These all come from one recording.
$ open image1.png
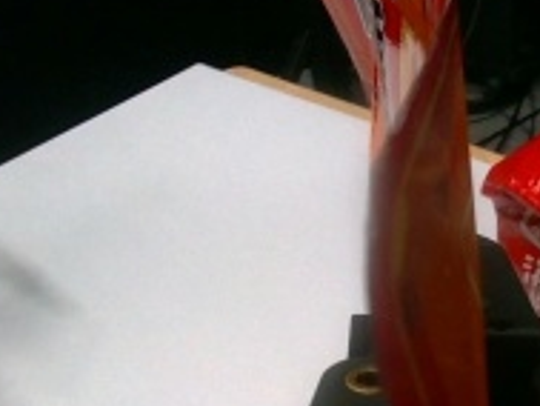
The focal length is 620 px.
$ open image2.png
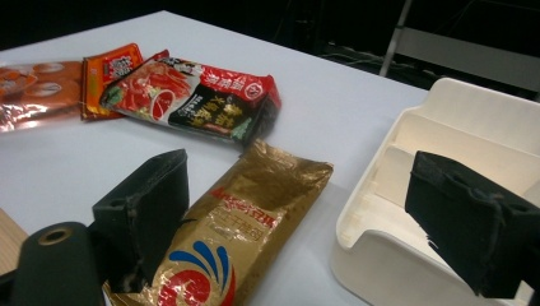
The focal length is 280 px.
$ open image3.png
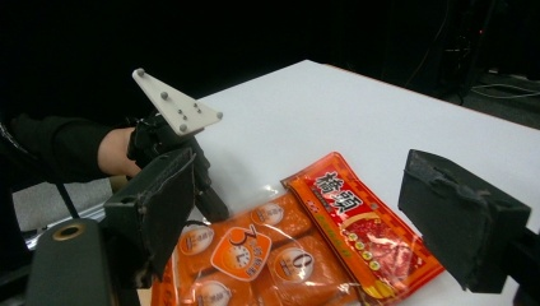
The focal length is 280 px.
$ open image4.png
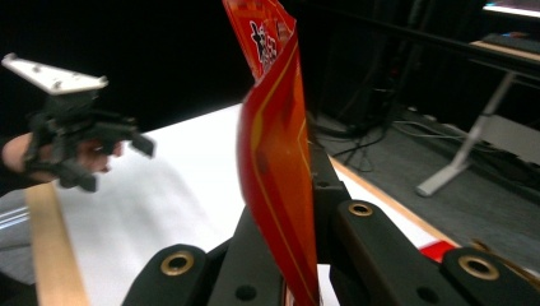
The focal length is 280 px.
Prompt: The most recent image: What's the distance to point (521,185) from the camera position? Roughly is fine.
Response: 1603 mm

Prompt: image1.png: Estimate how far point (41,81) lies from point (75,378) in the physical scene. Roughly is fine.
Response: 1061 mm

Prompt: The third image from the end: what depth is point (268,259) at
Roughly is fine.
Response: 204 mm

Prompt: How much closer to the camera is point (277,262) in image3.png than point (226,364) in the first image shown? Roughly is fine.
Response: 184 mm

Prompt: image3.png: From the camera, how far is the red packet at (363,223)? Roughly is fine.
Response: 279 mm

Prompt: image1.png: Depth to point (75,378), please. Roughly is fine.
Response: 469 mm

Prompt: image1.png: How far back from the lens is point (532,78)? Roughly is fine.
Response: 1856 mm

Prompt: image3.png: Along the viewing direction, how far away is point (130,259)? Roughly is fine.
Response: 66 mm

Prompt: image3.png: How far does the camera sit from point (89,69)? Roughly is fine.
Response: 963 mm

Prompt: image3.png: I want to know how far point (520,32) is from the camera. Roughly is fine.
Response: 1695 mm

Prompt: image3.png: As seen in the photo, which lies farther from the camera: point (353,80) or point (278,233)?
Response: point (353,80)

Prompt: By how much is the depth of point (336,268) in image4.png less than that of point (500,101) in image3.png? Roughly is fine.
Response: 1555 mm

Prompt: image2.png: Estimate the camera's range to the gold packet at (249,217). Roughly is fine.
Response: 221 mm

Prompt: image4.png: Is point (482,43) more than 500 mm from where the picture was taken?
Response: yes

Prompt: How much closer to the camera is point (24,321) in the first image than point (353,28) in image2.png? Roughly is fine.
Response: 1596 mm

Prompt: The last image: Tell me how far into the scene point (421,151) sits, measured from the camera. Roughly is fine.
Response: 1823 mm

